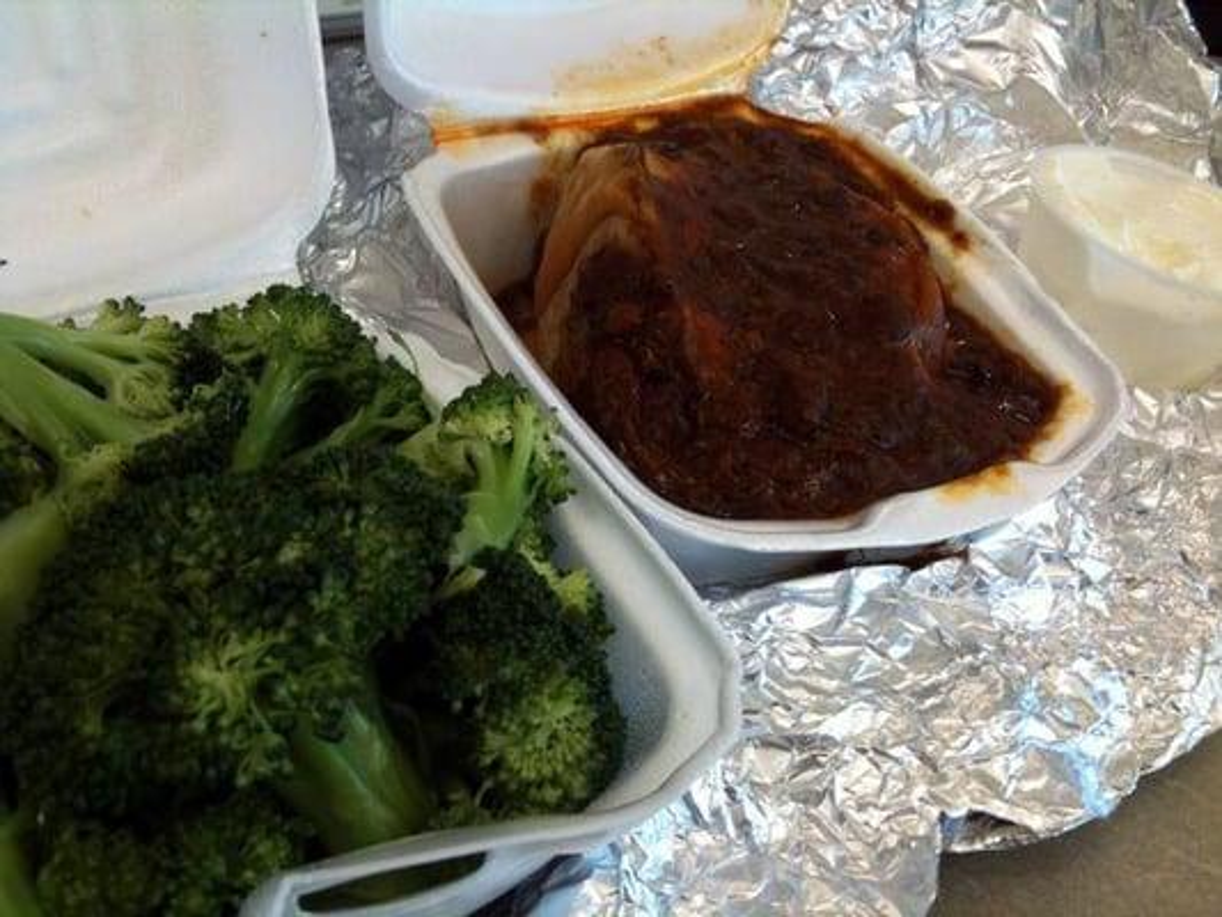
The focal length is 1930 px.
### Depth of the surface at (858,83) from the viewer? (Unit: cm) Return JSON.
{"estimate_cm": 55.8}

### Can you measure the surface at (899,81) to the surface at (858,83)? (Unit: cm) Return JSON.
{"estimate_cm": 1.3}

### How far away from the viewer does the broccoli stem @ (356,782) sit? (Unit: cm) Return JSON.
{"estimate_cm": 30.5}

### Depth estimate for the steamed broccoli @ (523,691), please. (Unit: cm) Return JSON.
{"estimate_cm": 31.1}

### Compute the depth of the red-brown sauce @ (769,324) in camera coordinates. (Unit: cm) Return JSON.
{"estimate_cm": 42.7}

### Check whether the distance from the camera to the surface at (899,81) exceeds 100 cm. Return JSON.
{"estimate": false}

